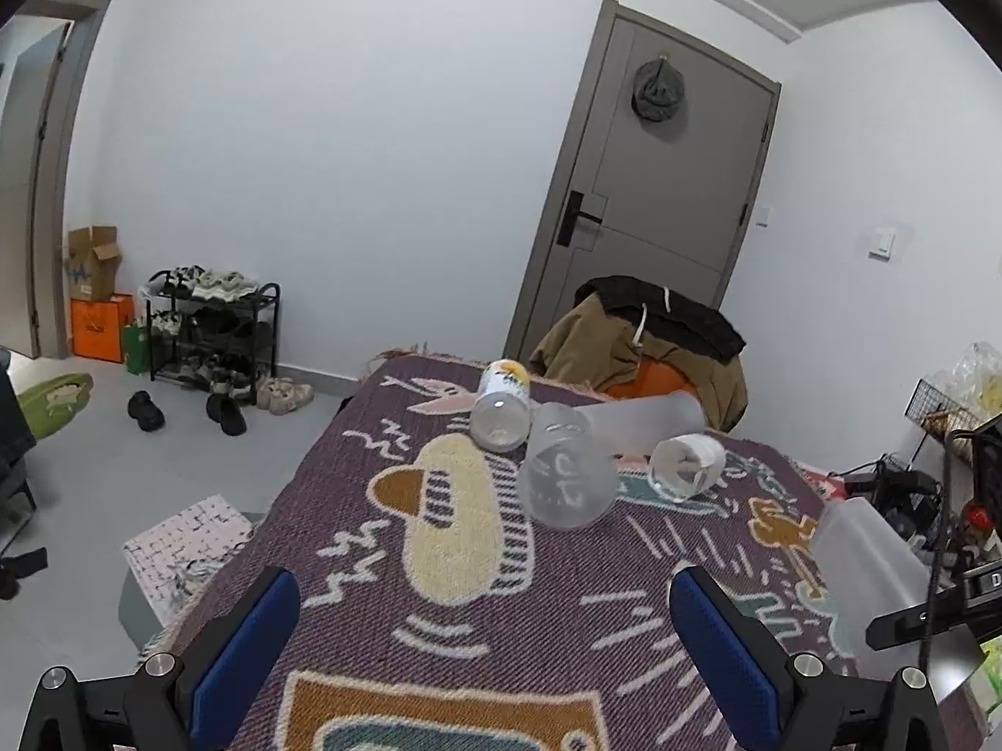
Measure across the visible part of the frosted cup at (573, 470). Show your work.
Actual span ≈ 8.1 cm
Opposite edges: (525, 458), (618, 481)
Apparent span = √((618 - 525)² + (481 - 458)²) = 96 px
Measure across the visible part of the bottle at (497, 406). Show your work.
Actual span ≈ 5.8 cm
Opposite edges: (473, 406), (529, 406)
Apparent span = 529 - 473 = 56 px
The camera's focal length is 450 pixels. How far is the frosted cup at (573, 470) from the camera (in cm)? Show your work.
Depth = focal length × actual span / apparent span = 450 × 8.1 / 96 = 38.0 cm
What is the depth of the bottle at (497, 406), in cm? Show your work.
Depth = focal length × actual span / apparent span = 450 × 5.8 / 56 = 46.6 cm
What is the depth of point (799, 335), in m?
1.21
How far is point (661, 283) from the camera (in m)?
1.72
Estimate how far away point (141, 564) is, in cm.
52.4
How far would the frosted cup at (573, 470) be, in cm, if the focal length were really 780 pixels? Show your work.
Depth = focal length × actual span / apparent span = 780 × 8.1 / 96 = 65.8 cm
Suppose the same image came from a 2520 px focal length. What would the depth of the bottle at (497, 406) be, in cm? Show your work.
Depth = focal length × actual span / apparent span = 2520 × 5.8 / 56 = 261.0 cm
